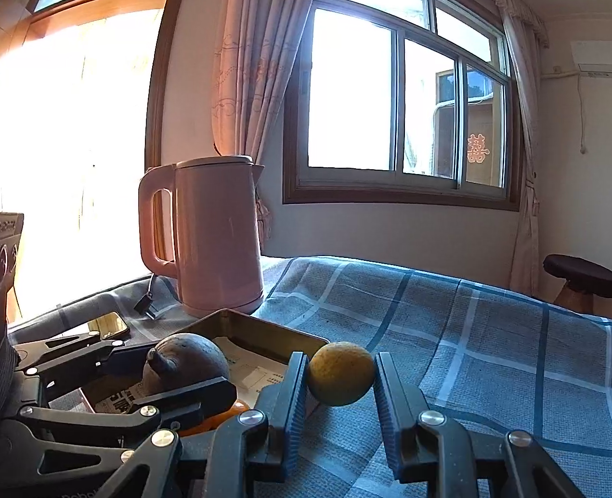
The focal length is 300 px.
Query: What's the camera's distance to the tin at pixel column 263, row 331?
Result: 31.2 cm.
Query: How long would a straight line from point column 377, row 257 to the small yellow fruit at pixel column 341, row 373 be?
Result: 138.4 cm.
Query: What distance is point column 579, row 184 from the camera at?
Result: 152.1 cm.
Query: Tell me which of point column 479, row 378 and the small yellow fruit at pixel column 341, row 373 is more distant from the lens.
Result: Point column 479, row 378.
